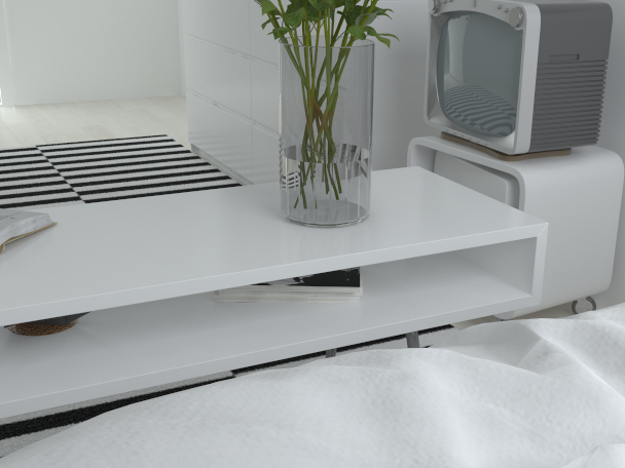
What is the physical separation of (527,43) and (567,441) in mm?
1875

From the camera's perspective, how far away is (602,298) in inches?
98.1

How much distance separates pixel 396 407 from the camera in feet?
0.91

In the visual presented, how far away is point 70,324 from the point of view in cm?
153

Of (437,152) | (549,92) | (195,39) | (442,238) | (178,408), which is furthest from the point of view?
(195,39)

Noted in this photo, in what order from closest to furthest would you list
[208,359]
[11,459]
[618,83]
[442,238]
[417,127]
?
1. [11,459]
2. [208,359]
3. [442,238]
4. [618,83]
5. [417,127]

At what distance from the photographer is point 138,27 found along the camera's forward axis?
5512 millimetres

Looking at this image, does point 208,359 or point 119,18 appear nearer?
point 208,359

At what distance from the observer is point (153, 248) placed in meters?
1.47

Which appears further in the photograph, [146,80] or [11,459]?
[146,80]

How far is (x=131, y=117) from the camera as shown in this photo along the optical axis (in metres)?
5.05

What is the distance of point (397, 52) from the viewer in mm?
2793

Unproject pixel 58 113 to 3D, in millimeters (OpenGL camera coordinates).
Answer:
(-1393, 661, -5137)

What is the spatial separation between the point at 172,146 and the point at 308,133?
2967 mm

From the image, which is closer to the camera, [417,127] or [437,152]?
[437,152]

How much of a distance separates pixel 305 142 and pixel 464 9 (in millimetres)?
910

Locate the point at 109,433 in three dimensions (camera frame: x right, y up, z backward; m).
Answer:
(-0.05, -0.05, -0.23)

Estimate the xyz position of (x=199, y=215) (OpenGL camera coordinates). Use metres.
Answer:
(-0.20, 0.03, -1.65)

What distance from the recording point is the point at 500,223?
63.4 inches

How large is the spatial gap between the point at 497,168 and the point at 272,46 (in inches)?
50.8

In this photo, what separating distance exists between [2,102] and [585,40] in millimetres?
3974

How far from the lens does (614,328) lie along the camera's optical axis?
0.34 m

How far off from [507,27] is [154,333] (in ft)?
3.82
